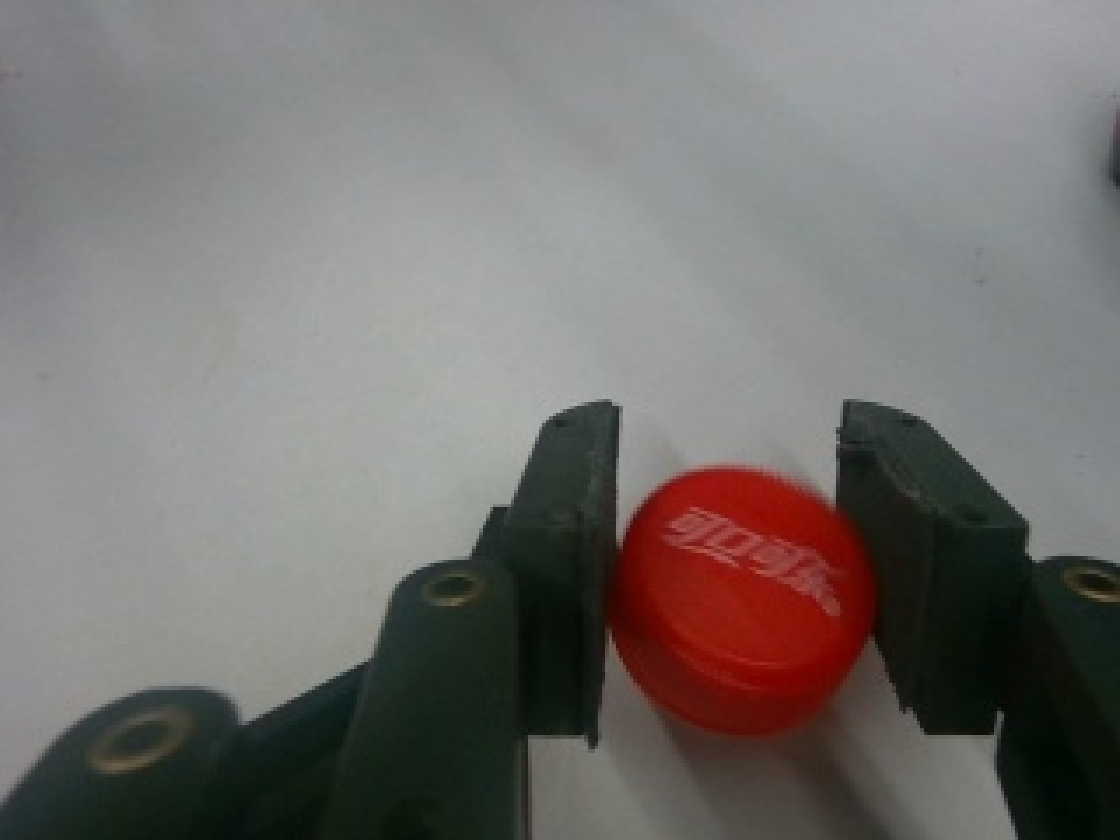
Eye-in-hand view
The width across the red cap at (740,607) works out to 2.4cm.
